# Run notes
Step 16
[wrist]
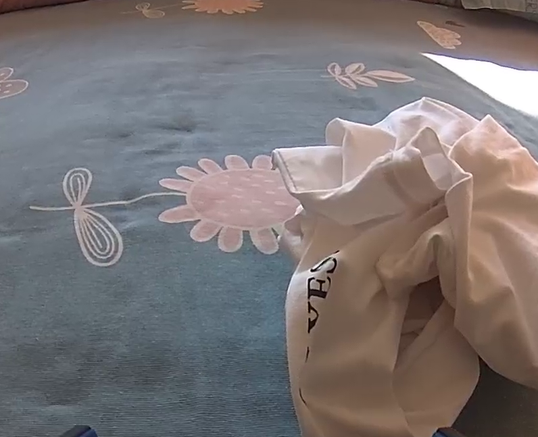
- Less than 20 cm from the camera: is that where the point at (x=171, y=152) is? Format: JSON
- {"answer": false}
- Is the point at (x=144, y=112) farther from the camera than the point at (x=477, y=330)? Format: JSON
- {"answer": true}
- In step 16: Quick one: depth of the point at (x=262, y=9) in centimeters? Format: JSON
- {"answer_cm": 85.6}
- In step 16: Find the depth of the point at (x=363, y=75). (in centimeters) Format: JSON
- {"answer_cm": 63.2}
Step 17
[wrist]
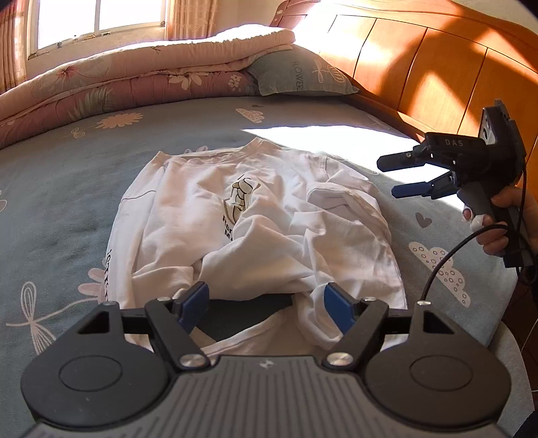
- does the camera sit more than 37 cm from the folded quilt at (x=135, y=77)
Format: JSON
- {"answer": true}
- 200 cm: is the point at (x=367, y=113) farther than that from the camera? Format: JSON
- {"answer": false}
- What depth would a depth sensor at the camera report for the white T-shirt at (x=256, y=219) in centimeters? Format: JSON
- {"answer_cm": 21.6}
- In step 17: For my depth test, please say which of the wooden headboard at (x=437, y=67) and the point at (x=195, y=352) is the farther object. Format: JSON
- {"answer": "wooden headboard at (x=437, y=67)"}
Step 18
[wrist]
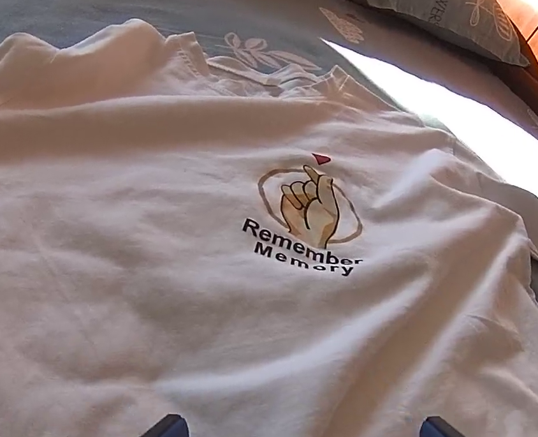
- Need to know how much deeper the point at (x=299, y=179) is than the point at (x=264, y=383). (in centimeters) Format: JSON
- {"answer_cm": 13.8}
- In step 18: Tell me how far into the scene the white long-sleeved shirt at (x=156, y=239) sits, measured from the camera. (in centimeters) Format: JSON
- {"answer_cm": 25.1}
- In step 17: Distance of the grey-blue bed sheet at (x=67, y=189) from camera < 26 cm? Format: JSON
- {"answer": false}
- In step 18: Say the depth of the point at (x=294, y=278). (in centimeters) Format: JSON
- {"answer_cm": 26.4}
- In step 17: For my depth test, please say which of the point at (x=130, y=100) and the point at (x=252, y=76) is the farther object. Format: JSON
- {"answer": "point at (x=252, y=76)"}
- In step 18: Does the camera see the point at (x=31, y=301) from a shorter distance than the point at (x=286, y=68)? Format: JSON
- {"answer": true}
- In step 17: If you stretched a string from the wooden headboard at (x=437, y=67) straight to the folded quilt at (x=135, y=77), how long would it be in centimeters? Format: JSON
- {"answer_cm": 103.7}
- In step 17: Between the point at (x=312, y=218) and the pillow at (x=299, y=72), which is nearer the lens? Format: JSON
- {"answer": "point at (x=312, y=218)"}
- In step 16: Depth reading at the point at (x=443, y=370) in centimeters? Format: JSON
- {"answer_cm": 25.6}
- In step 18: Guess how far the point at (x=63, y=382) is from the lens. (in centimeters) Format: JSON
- {"answer_cm": 17.4}
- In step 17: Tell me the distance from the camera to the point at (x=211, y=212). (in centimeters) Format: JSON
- {"answer_cm": 26.8}
